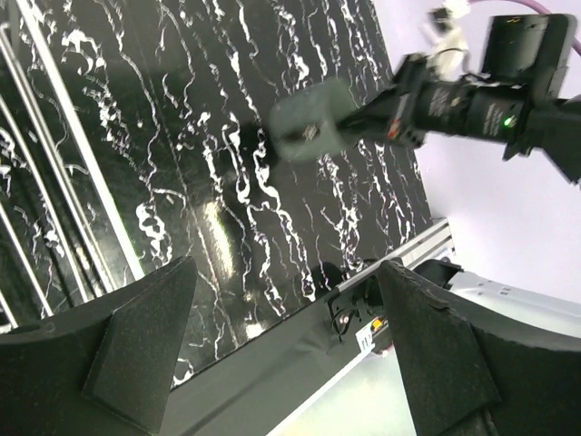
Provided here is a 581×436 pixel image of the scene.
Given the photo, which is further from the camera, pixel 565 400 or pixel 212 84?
pixel 212 84

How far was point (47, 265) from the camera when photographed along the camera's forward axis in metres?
0.329

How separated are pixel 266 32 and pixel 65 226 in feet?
1.270

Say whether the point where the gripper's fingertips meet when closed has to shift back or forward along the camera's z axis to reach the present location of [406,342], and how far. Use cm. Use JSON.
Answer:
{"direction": "back", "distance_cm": 3.4}

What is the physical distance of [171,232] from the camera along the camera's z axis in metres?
0.406

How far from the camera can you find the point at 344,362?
0.551m

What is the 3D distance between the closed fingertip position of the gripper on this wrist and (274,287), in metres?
0.346

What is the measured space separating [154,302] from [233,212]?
1.187 ft

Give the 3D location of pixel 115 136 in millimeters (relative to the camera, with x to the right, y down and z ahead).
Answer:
(-190, -91, 378)

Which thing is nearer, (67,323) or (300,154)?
(67,323)

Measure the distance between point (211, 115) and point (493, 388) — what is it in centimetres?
44.5

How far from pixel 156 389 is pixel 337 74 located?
609 millimetres

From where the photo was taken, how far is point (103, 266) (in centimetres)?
35.8

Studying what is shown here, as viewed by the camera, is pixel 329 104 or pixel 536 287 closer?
pixel 329 104

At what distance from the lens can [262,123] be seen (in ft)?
1.654

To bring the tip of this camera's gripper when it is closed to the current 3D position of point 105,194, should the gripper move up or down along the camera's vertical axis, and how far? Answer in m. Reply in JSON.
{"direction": "up", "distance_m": 0.040}

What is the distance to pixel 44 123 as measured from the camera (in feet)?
1.112

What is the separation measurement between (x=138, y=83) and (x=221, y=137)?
113mm

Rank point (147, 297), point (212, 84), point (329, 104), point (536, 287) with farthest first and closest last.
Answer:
point (536, 287) > point (212, 84) > point (329, 104) > point (147, 297)

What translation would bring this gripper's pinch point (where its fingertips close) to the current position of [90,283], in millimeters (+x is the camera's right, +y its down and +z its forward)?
(-199, 43, 200)

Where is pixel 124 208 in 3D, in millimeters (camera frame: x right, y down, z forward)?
(-178, -14, 376)

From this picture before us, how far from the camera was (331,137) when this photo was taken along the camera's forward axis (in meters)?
0.432

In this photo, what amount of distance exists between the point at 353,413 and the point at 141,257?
41.2 centimetres

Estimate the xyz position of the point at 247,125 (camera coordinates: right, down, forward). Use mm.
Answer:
(-61, -131, 487)

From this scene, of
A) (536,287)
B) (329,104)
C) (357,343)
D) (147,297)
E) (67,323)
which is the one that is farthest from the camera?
(536,287)

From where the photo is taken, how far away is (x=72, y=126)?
0.887 ft

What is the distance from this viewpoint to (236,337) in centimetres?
44.4
